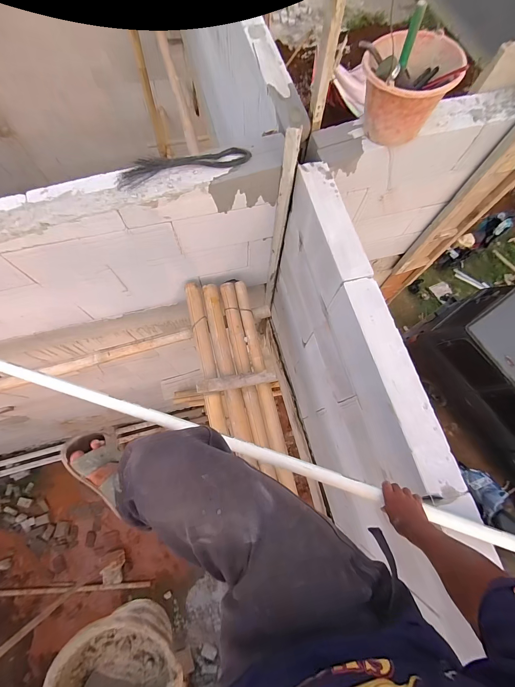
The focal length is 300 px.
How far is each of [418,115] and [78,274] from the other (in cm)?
138.2

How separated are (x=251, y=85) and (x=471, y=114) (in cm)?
90.2

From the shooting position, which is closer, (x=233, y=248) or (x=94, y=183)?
(x=94, y=183)

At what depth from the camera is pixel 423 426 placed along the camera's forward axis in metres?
0.761

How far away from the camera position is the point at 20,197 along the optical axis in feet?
3.345

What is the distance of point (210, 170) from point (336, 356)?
786 millimetres

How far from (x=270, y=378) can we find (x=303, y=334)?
0.276 m

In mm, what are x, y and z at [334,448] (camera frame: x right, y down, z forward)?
(351, 483, 1369)

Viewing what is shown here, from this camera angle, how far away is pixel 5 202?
3.356ft

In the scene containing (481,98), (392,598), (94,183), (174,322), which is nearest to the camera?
(392,598)

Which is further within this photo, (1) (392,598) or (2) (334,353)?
(2) (334,353)

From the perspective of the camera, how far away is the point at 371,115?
97.6cm

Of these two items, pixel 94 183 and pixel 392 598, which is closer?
pixel 392 598

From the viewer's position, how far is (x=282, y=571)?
1.150 ft

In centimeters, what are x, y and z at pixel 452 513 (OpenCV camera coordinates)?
(45.3, 39.4, 69.3)

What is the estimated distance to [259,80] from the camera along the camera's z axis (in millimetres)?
1198

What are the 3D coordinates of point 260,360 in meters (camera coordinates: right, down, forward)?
(0.013, 0.078, 1.403)

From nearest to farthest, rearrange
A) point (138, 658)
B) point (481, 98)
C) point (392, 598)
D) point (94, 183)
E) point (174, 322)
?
1. point (392, 598)
2. point (138, 658)
3. point (94, 183)
4. point (481, 98)
5. point (174, 322)

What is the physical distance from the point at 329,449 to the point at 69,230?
1.411m

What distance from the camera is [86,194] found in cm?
100.9

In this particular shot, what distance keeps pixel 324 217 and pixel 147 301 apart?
101.1 centimetres

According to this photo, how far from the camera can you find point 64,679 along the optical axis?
584mm

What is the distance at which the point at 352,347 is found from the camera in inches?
36.41
